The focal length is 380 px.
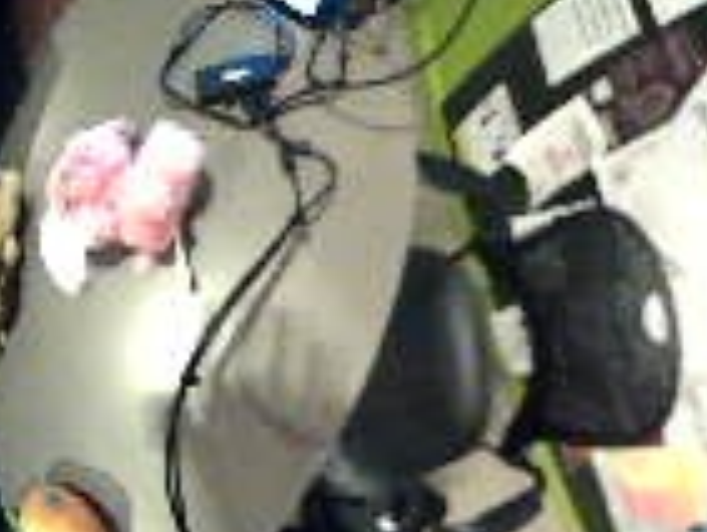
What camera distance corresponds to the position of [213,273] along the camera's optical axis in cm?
38.5

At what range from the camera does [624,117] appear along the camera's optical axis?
0.615 metres

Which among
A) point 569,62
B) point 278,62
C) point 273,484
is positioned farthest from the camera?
point 569,62

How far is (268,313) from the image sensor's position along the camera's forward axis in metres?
0.386

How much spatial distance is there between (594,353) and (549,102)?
2.071 ft

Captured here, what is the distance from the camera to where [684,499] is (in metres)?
0.492

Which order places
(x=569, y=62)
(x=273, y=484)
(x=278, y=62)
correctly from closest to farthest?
(x=273, y=484), (x=278, y=62), (x=569, y=62)

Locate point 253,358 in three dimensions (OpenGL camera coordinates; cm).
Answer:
(-9.7, -8.3, -36.9)

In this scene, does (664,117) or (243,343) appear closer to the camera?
(243,343)

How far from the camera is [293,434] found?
0.358 m

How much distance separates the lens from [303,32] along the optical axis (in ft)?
1.568

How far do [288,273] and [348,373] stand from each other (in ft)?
0.377

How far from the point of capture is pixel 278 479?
0.338 metres

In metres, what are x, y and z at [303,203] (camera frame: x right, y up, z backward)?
(-0.056, 0.066, -0.431)

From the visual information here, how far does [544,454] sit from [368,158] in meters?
0.890

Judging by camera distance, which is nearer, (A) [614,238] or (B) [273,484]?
(B) [273,484]

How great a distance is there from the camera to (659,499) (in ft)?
1.805

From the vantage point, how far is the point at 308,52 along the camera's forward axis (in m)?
0.480

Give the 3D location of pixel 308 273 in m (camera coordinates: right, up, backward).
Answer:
(-0.047, -0.007, -0.410)

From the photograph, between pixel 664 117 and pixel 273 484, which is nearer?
pixel 273 484

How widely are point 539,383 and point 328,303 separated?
0.618 metres

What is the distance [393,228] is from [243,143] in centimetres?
19.5

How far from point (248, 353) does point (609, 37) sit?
903 millimetres
